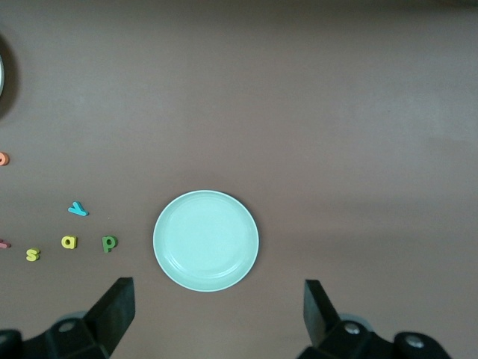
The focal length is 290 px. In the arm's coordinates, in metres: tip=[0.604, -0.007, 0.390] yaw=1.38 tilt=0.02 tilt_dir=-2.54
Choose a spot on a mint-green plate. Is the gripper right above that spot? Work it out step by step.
Mint-green plate: at (205, 235)
Where the gripper would land: (235, 190)
Gap right in the image: about -0.060 m
Gap up in the image: about -0.088 m
Image right, in the arm's axes = (cos(yaw), sin(yaw)) = (cos(1.38), sin(1.38)) = (0.190, 0.982)
Image up, in the arm's axes = (-sin(yaw), cos(yaw)) = (-0.982, 0.190)
Move = gap right * image right + gap up * image up = -0.060 * (0.190, 0.982) + (-0.088) * (-0.982, 0.190) = (0.075, -0.076) m
Goal = tip + move = (0.604, -0.007) + (0.075, -0.076) = (0.679, -0.083) m
Distance to move = sqrt(0.075^2 + (-0.076)^2) = 0.107 m
Lined up (within 0.02 m)? 0.107 >= 0.02, so no
